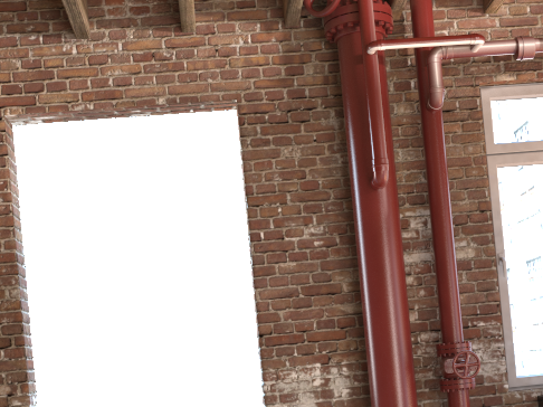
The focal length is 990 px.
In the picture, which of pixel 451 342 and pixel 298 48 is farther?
pixel 298 48

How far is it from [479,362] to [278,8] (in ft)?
7.64

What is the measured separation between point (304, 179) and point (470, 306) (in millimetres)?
1209

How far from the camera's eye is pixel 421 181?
5.74m

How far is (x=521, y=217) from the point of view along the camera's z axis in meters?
5.83

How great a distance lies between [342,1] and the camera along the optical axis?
18.3 ft

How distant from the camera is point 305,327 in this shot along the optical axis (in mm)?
5562

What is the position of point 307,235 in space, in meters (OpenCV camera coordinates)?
(0.21, 0.18, 5.65)

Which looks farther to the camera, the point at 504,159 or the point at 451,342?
the point at 504,159

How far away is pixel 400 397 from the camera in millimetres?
5214

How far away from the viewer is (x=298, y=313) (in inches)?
219

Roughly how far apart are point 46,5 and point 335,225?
6.66 ft

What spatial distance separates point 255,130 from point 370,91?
0.76 m

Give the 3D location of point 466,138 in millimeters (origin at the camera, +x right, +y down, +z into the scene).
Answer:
(1132, -375, 5797)

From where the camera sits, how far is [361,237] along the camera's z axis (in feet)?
17.7

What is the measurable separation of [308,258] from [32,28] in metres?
2.00

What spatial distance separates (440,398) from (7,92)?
299 cm

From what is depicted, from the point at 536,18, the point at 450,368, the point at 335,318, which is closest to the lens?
the point at 450,368

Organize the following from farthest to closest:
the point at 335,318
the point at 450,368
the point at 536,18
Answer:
1. the point at 536,18
2. the point at 335,318
3. the point at 450,368

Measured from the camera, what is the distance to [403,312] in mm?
5321

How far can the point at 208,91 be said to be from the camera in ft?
18.9

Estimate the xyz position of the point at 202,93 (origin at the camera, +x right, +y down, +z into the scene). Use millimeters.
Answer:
(-389, -611, 5764)

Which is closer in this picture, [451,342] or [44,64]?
[451,342]
